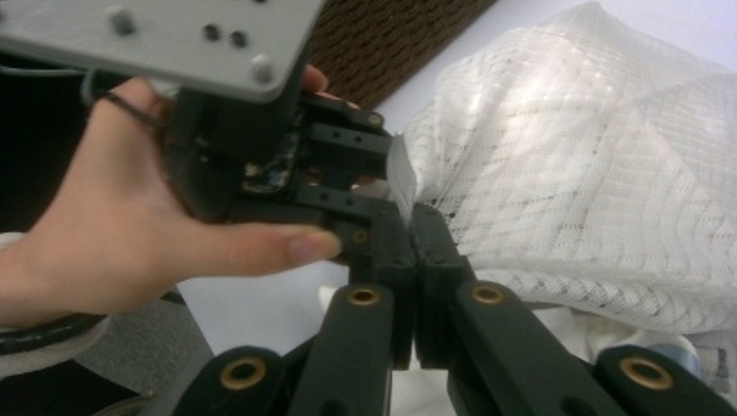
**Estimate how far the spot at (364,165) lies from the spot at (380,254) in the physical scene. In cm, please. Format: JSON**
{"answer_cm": 9.6}

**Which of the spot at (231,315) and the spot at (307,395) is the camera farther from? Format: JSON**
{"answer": "spot at (231,315)"}

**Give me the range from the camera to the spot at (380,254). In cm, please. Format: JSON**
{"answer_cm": 8.3}

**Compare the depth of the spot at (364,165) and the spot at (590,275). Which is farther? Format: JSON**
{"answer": "spot at (364,165)"}

